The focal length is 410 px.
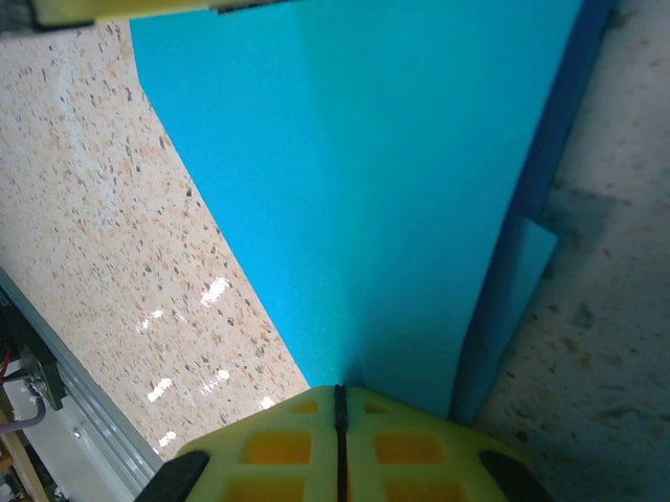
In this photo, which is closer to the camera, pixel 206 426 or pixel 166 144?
pixel 166 144

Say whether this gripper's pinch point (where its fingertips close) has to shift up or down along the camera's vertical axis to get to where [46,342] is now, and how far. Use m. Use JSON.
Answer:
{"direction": "down", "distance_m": 0.035}

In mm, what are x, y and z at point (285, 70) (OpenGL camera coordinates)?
(-9, 32, -71)

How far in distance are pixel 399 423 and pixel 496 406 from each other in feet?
0.06

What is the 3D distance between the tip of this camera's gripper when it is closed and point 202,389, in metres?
0.08

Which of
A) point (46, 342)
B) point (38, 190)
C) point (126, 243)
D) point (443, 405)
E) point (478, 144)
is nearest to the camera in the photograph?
point (478, 144)

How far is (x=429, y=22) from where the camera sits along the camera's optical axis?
0.05 meters

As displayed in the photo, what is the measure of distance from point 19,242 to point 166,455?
16.8 centimetres

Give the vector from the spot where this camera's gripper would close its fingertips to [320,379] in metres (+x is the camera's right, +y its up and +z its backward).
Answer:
(-0.005, 0.005, -0.004)

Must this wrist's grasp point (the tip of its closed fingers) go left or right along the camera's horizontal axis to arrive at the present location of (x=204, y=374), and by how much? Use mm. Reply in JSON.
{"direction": "left", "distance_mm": 48}

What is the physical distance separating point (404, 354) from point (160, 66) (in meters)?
0.08

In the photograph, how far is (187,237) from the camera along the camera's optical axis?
0.12 meters

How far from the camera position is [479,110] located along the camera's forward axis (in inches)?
2.09

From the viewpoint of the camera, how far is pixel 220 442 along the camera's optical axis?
6.6cm

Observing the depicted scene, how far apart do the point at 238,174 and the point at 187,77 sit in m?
0.02

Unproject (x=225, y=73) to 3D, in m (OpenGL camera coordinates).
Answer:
(-0.022, 0.036, -0.081)

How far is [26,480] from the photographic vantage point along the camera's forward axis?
51.02 inches

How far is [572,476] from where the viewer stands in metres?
0.07

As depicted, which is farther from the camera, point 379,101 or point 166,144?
point 166,144

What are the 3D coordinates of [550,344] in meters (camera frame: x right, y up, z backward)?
(0.032, -0.013, -0.060)

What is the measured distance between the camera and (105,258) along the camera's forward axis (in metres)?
0.17

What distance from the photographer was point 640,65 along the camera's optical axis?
43 mm

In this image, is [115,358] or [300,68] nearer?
[300,68]

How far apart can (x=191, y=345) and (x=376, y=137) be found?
11.0cm

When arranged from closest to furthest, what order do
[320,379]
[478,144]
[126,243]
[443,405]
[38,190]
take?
[478,144] → [443,405] → [320,379] → [126,243] → [38,190]

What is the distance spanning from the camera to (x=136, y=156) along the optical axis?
0.395 ft
